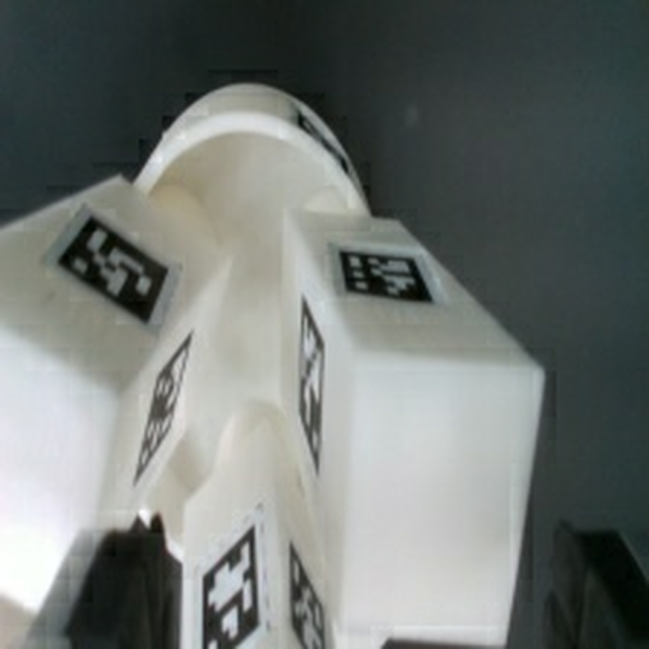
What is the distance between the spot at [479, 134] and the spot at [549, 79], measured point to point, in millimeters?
28 millimeters

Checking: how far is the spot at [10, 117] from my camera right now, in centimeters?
16.0 centimeters

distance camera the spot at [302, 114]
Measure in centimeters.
15.4 centimeters

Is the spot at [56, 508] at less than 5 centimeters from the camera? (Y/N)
N

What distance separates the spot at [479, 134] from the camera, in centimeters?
17.6 centimeters

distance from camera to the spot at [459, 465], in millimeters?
87 millimeters

